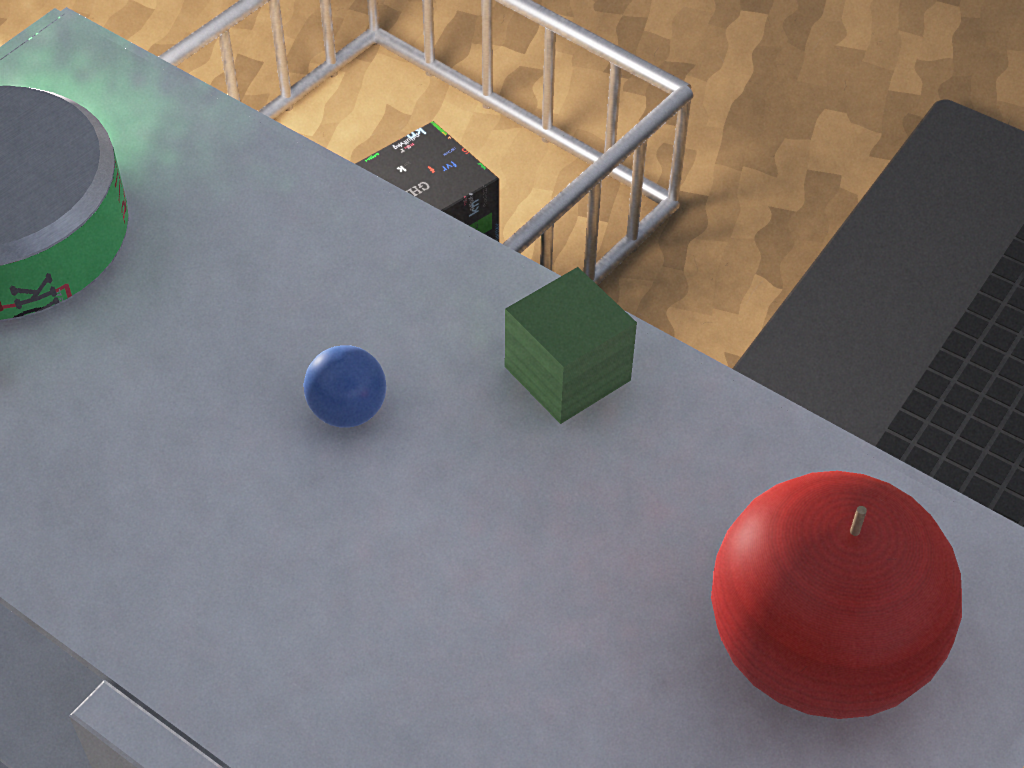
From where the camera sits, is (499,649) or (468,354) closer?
(499,649)

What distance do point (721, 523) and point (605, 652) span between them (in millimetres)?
58

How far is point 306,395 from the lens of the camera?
20.09 inches

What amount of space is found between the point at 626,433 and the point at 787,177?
64.9 cm

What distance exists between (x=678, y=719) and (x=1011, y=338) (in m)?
0.638

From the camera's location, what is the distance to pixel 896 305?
1.045 metres

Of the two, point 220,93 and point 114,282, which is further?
point 220,93

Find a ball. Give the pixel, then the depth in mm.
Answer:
[345,386], 503 mm

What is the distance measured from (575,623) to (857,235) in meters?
0.660

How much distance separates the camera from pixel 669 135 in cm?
115.6

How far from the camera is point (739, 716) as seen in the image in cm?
46.1

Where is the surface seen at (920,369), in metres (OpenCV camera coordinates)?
(0.251, -0.009, 1.013)

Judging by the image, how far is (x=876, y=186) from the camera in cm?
111.0

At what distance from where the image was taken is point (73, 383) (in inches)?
20.93

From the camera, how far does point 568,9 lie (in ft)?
4.067

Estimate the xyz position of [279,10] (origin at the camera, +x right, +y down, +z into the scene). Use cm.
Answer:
(-15.6, -25.0, 110.0)

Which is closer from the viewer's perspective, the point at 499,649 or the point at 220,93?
the point at 499,649

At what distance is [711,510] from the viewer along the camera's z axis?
1.651 ft
